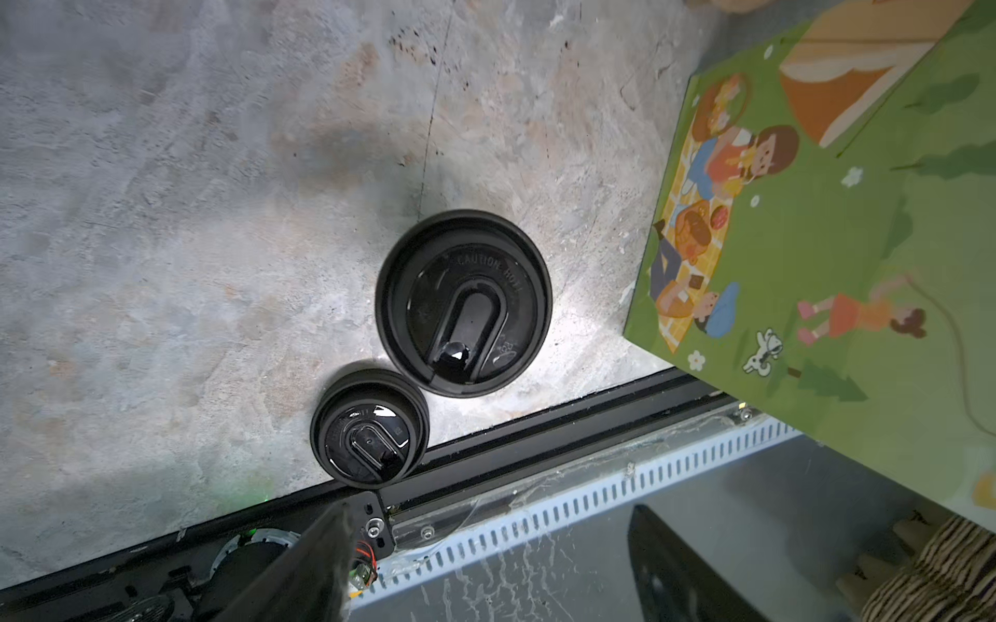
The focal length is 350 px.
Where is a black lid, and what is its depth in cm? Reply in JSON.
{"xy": [465, 301], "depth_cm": 15.8}
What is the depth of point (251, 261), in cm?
24.4
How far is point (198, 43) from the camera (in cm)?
21.2
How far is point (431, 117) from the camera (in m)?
0.250
